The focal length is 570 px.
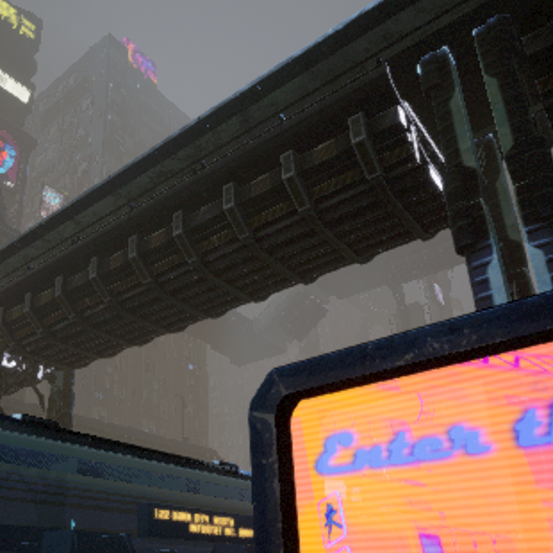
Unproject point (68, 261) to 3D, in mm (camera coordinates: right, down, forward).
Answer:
(-5187, -367, 13794)

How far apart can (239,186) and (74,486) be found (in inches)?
1019

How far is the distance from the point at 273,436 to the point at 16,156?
5146 centimetres

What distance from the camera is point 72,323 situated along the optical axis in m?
14.2

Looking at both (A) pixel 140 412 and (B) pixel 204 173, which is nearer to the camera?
(B) pixel 204 173

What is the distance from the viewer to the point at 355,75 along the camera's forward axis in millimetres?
10836

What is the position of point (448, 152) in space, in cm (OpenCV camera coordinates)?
(255, -182, 963)

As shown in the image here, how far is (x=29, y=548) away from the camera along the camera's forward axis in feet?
15.7

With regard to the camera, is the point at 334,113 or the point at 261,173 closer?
the point at 334,113

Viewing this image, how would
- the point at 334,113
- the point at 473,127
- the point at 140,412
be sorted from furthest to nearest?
1. the point at 140,412
2. the point at 473,127
3. the point at 334,113

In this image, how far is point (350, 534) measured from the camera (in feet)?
26.3

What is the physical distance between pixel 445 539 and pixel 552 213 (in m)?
42.3

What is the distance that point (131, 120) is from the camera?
2680 inches

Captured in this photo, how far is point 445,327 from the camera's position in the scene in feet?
7.80

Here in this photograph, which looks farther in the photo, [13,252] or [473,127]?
[13,252]

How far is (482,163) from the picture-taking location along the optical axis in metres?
11.7

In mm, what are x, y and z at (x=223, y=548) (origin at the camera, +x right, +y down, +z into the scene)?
(-531, 2765, 5455)

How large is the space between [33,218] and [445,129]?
61016mm

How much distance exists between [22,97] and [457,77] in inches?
2035

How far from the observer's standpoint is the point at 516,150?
9.00 m

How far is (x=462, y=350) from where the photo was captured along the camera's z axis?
2302 mm

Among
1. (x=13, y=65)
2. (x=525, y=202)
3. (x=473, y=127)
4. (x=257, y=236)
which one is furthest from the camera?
(x=13, y=65)

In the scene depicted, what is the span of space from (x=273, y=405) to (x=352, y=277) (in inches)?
1988
